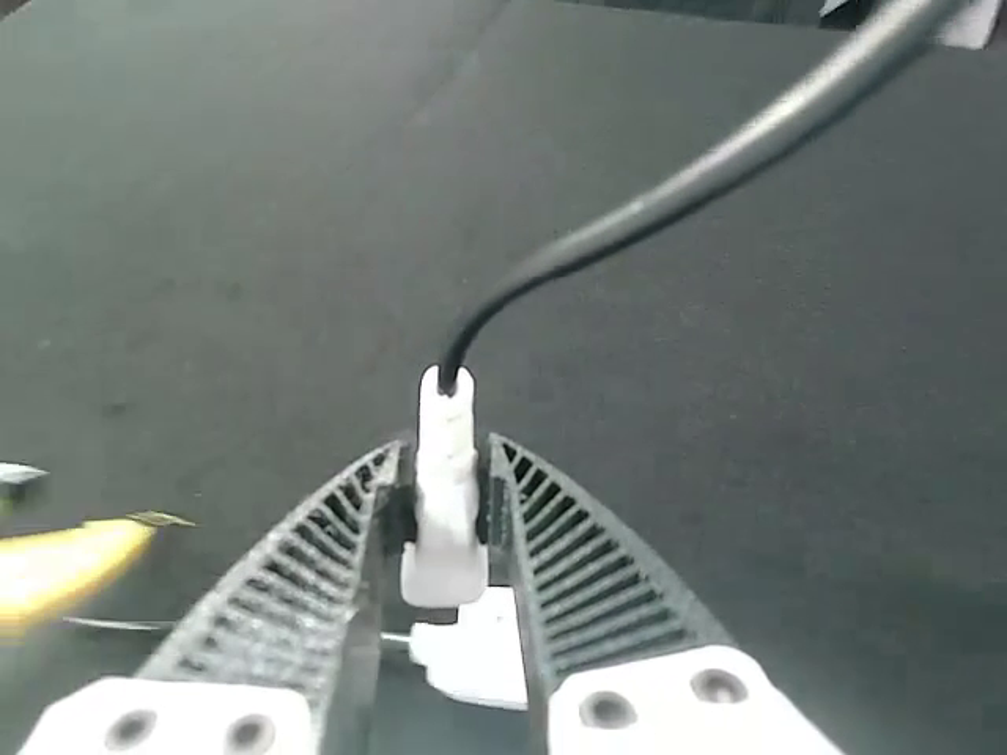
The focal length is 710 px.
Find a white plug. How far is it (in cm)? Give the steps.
Pixel: (446, 567)
Edges: (443, 395), (443, 606)
Span in pixels = 606 - 395 = 211 px
Real span ≈ 4.0 cm
Distance from the camera = focal length * real span / span in pixels = 710 * 4.0 / 211 = 13.5 cm
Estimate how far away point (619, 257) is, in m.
0.307
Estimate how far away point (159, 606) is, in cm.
24.9
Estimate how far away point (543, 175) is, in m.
0.350
